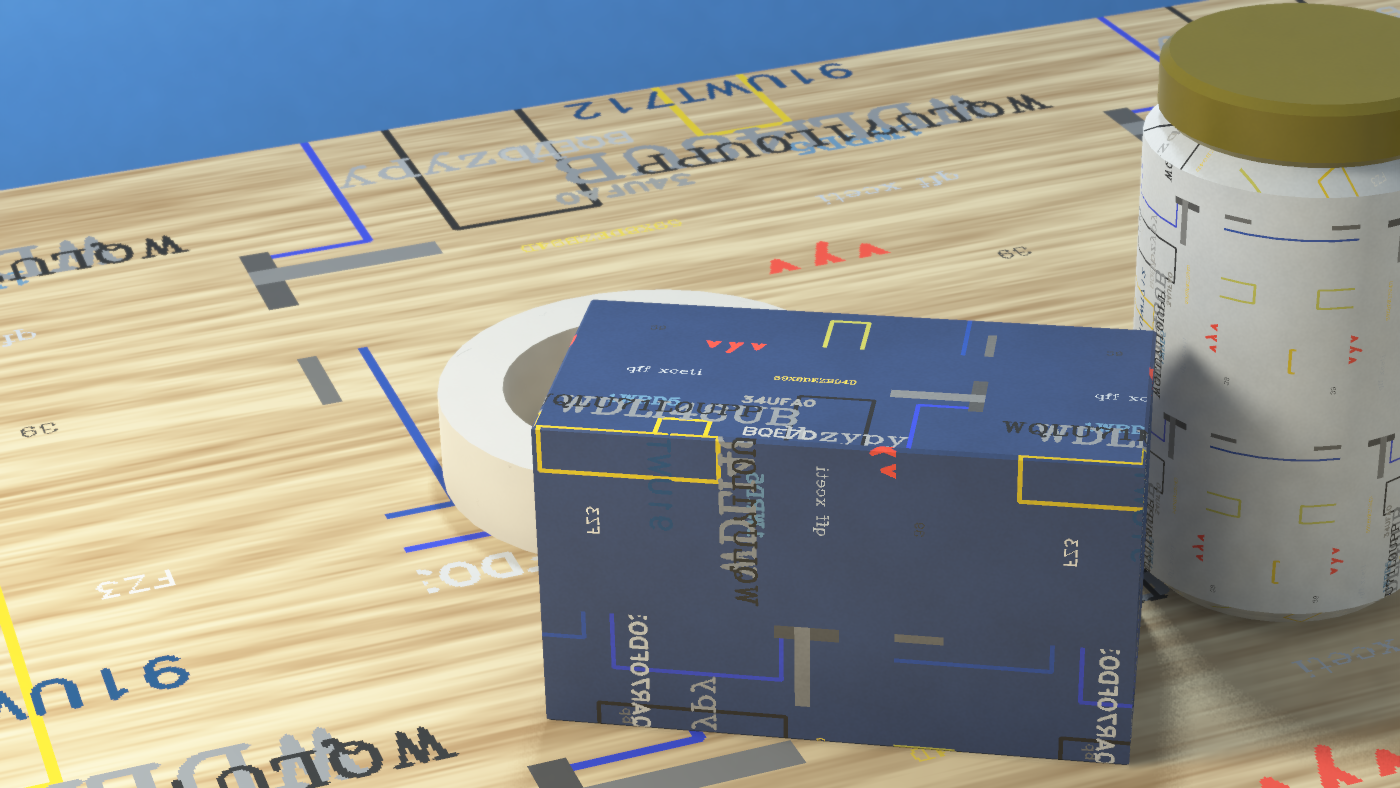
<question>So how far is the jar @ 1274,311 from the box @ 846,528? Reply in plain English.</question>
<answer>The box @ 846,528 lies at a distance from the jar @ 1274,311 of about 11.1cm.</answer>
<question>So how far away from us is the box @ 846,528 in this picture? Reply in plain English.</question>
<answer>The range from the camera to the box @ 846,528 is 65.2cm.</answer>
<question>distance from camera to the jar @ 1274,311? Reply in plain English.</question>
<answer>The depth of the jar @ 1274,311 is 67.7cm.</answer>
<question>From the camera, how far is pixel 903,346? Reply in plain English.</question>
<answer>The camera sees pixel 903,346 at a depth of 68.4cm.</answer>
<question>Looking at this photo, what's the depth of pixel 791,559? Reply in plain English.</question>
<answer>Pixel 791,559 has a depth from the camera of 65.8cm.</answer>
